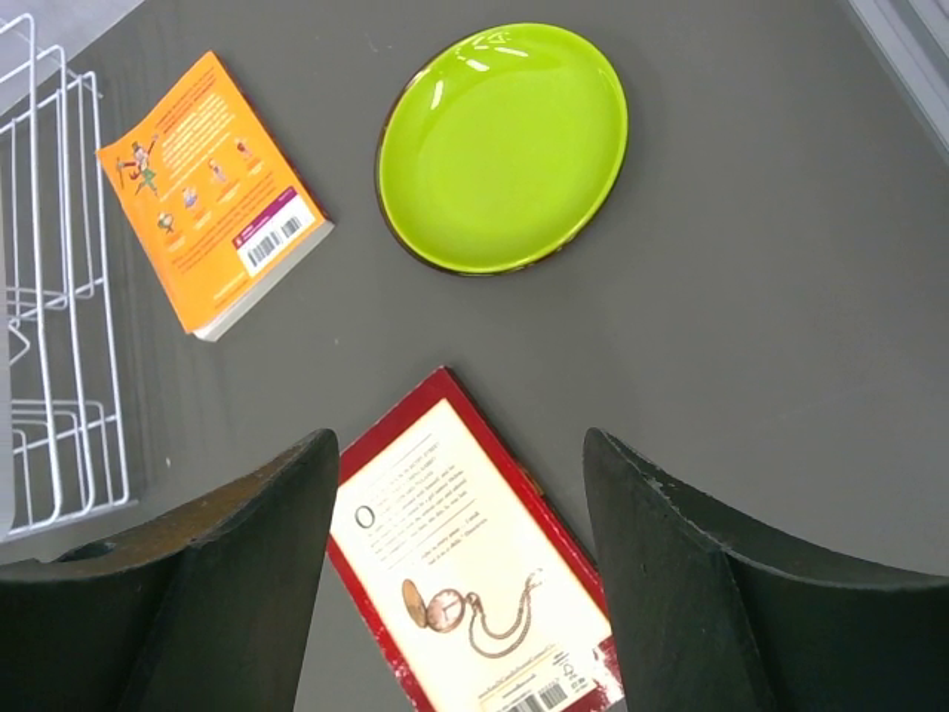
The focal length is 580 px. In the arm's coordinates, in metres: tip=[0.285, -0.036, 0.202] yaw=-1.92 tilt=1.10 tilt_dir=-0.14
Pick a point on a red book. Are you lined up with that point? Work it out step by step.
Red book: pixel (476, 592)
Spot straight below the gripper: (590, 455)
Gap right in the picture: about -0.062 m
Gap up in the picture: about -0.075 m
Picture right, in the arm's axes = (cos(yaw), sin(yaw)) = (cos(-1.92), sin(-1.92)) = (-0.342, -0.940)
Picture up, in the arm's axes = (-sin(yaw), cos(yaw)) = (0.940, -0.342)
Move = gap right * picture right + gap up * picture up = -0.062 * (-0.342, -0.940) + (-0.075) * (0.940, -0.342) = (-0.049, 0.084) m
New position = tip + move = (0.285, -0.036) + (-0.049, 0.084) = (0.236, 0.048) m
Length of the move = sqrt((-0.049)^2 + 0.084^2) = 0.097 m
Lined up (within 0.02 m)? 0.097 >= 0.02, so no
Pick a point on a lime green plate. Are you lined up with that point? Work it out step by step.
Lime green plate: pixel (501, 147)
Spot straight below the gripper: (590, 455)
Gap right in the picture: about -0.043 m
Gap up in the picture: about 0.183 m
Picture right, in the arm's axes = (cos(yaw), sin(yaw)) = (cos(-1.92), sin(-1.92)) = (-0.342, -0.940)
Picture up, in the arm's axes = (-sin(yaw), cos(yaw)) = (0.940, -0.342)
Move = gap right * picture right + gap up * picture up = -0.043 * (-0.342, -0.940) + 0.183 * (0.940, -0.342) = (0.187, -0.022) m
New position = tip + move = (0.285, -0.036) + (0.187, -0.022) = (0.472, -0.058) m
Length of the move = sqrt(0.187^2 + (-0.022)^2) = 0.188 m
Lined up (within 0.02 m)? 0.188 >= 0.02, so no
